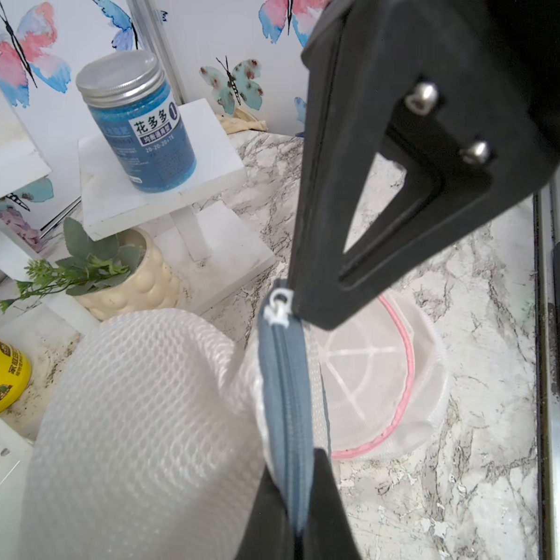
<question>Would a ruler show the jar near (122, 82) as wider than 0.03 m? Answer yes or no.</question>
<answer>Yes</answer>
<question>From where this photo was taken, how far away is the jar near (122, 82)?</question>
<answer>0.224 m from the camera.</answer>
